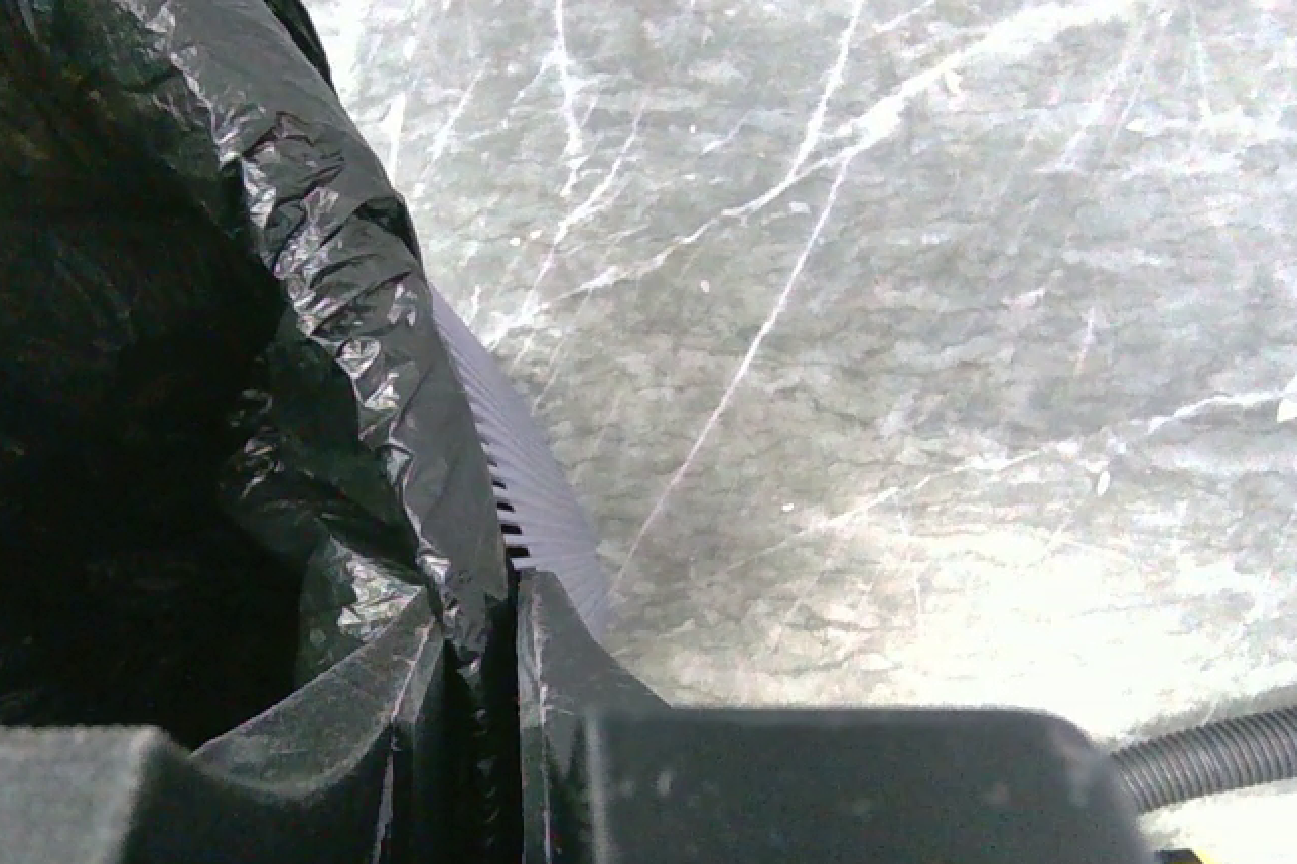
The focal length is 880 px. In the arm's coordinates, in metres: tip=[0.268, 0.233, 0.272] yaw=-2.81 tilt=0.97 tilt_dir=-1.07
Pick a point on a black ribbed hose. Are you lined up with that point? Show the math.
Black ribbed hose: at (1269, 746)
Going straight down, the gripper lands at: (657, 561)
Offset right in the picture ≈ 0.236 m
Offset up in the picture ≈ -0.072 m
Picture right, in the arm's axes = (cos(yaw), sin(yaw)) = (cos(-2.81), sin(-2.81)) = (-0.946, -0.326)
Picture up, in the arm's axes = (-sin(yaw), cos(yaw)) = (0.326, -0.946)
Move = offset right × picture right + offset up × picture up = 0.236 × (-0.946, -0.326) + (-0.072) × (0.326, -0.946) = (-0.247, -0.009) m
Goal = tip + move = (0.268, 0.233) + (-0.247, -0.009) = (0.021, 0.224) m
Distance to move = √((-0.247)² + (-0.009)²) = 0.247 m
Lined up (within 0.02 m)? 0.247 ≥ 0.02, so no
